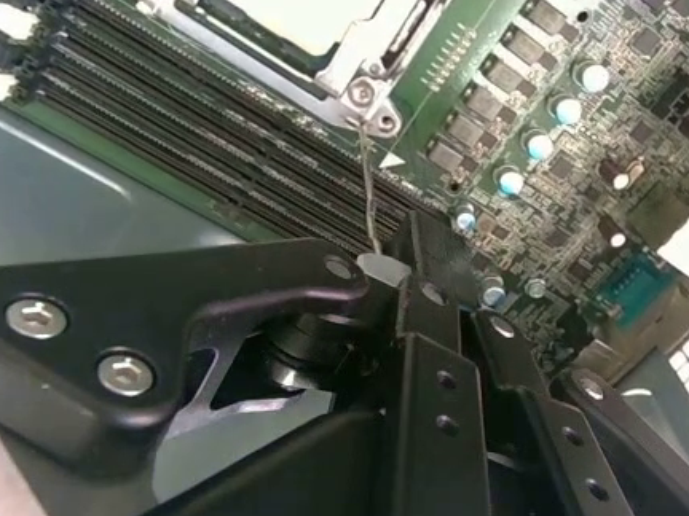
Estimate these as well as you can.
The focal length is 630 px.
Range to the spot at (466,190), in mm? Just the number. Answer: 221
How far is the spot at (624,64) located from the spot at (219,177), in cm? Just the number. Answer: 13.9
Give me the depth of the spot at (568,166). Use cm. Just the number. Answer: 21.5
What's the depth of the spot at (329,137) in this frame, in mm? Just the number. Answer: 215
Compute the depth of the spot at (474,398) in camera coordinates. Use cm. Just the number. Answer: 9.0
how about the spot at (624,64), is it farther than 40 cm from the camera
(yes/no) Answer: No
